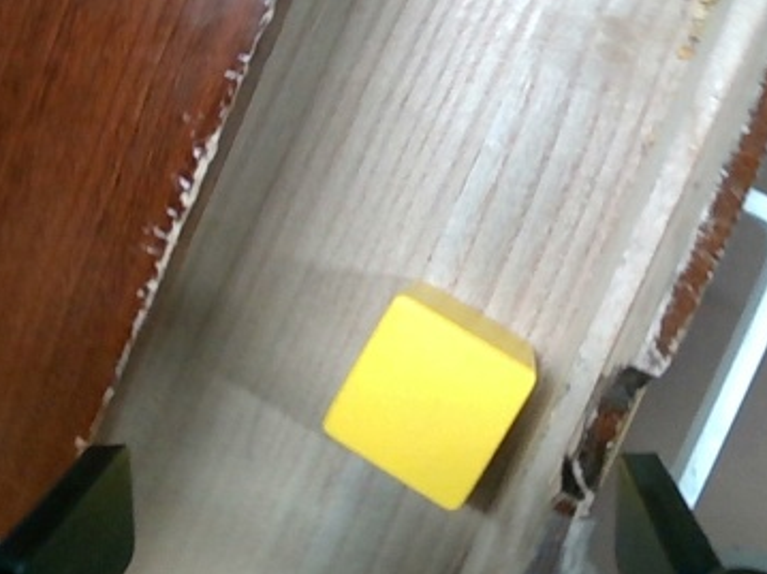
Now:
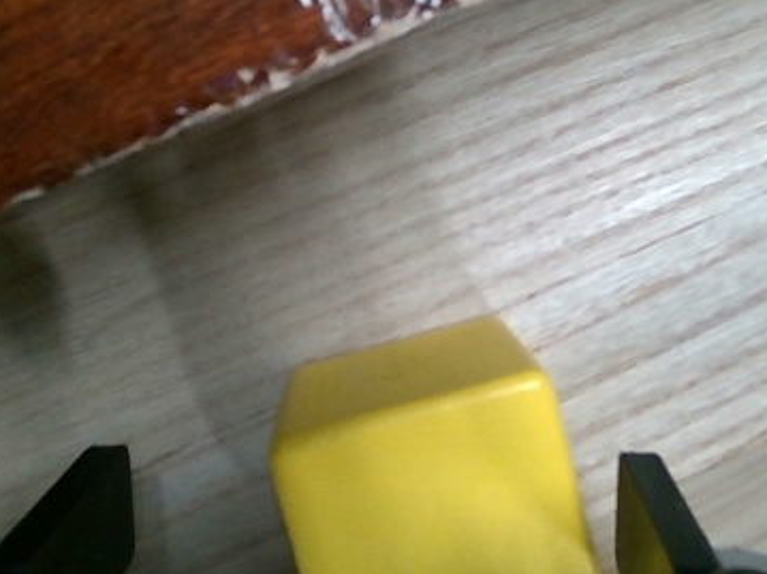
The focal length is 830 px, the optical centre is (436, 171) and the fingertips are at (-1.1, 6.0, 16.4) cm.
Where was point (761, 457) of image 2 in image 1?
[613, 237]
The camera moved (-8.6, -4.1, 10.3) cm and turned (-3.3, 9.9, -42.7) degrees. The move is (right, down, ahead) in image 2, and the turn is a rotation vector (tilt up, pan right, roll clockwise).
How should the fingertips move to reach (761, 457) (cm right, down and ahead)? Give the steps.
In image 1: (613, 237)
Lens distortion: small
Corrected for the turn = (613, 237) rotated by (3.3, -9.9, 42.7) degrees = (407, 242)
Parallax in x = 407 − 761 = -354 px
Pixels from centre = 407 − 436 = -29 px
Depth = (focal length × move right − pixels from centre × move ahead) / parallax = (830 × (-8.6) − (-29) × 10.3) / (-354) = (-7138 − (-298.7)) / (-354) = -6839.3 / (-354) = 19.3 cm
Right of the camera = (x − centre x) × depth / focal length = (761 − 436) × 19.3 / 830 = 7.6 cm
Down from the camera = (y − centre y) × depth / focal length = (457 − 171) × 19.3 / 830 = 6.7 cm
Offset = (right, down, depth) − fingertips = (7.6, 6.7, 19.3) − (-1.1, 6.0, 16.4) = (8.7, 0.7, 2.9) cm
Between the fingers? no
